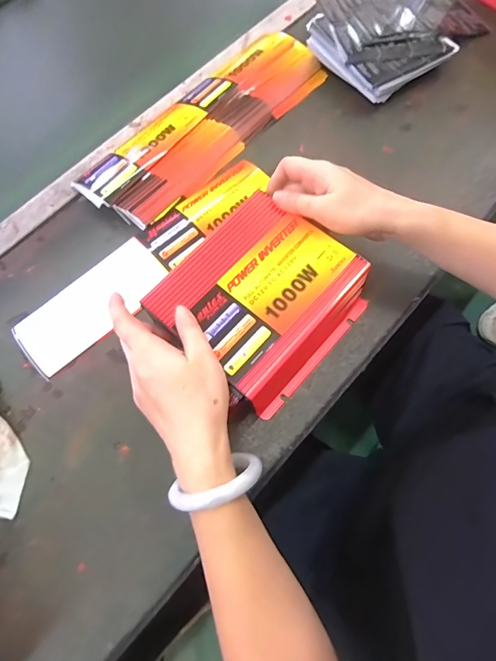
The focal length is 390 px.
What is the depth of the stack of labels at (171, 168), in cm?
47.8
